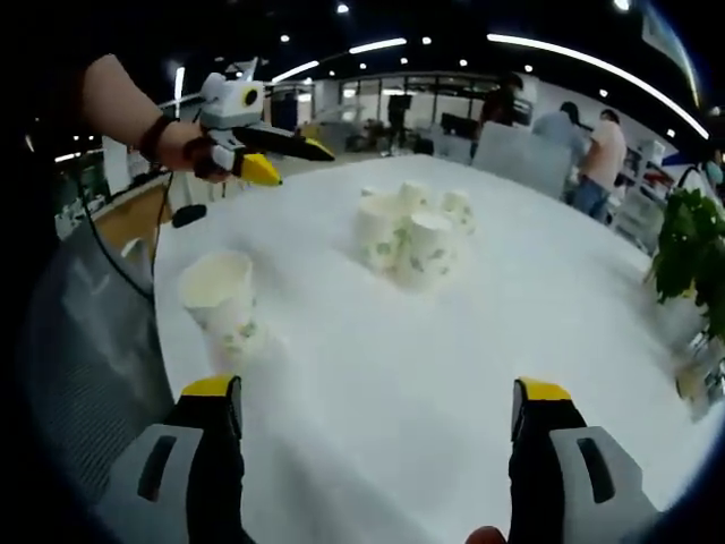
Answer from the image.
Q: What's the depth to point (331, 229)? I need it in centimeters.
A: 40.8 centimeters
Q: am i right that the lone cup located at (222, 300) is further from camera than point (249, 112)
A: no
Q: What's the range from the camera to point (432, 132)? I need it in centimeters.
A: 383.8 centimeters
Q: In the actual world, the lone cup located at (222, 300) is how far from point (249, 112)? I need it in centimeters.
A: 25.6 centimeters
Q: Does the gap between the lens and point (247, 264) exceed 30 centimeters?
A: no
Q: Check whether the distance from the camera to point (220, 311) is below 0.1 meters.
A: no
